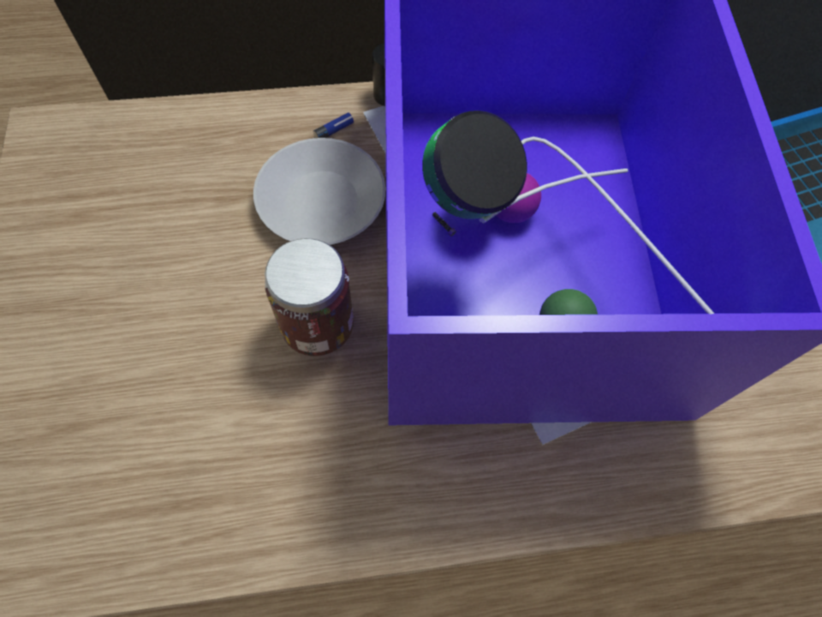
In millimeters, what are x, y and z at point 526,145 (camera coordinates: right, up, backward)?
(138, 196, -745)

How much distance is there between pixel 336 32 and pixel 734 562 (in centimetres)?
139.9

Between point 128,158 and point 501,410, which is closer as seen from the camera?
point 501,410

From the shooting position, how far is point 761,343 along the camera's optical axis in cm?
42.6

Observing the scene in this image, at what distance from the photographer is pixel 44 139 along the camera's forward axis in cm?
73.1

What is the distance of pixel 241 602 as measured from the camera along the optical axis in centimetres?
133.9

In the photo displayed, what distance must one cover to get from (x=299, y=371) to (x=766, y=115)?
0.464m

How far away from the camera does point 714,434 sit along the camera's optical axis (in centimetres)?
60.3

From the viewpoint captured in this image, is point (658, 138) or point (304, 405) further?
point (658, 138)

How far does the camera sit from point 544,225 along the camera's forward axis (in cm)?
69.5

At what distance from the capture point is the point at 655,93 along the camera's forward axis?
66.1 cm

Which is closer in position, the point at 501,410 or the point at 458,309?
the point at 501,410

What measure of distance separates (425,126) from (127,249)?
37.0 cm

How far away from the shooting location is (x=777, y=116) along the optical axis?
751mm

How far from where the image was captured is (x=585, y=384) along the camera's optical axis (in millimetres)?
497

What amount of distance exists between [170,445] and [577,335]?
0.393 m

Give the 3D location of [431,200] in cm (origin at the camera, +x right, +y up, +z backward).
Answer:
(2.3, 12.2, -70.5)
